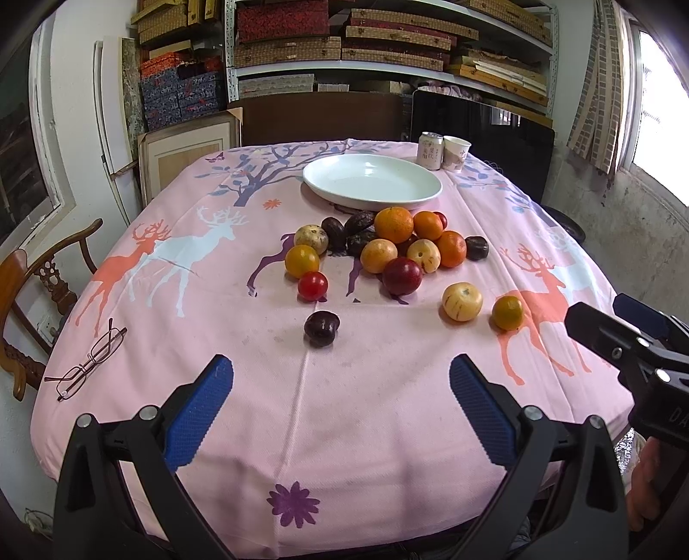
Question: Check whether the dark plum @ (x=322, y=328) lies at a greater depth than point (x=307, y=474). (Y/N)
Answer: Y.

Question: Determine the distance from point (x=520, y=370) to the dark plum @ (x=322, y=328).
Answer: 19.6 cm.

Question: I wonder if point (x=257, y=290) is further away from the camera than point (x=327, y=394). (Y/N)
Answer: Y.

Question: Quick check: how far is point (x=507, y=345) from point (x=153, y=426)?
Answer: 28.6 cm.

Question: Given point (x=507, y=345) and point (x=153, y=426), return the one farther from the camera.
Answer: Point (x=507, y=345).

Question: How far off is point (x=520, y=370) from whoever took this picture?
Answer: 20.3 cm.

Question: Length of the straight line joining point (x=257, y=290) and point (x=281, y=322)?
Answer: 5.5 cm.

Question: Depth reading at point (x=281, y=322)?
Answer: 25.2 cm.

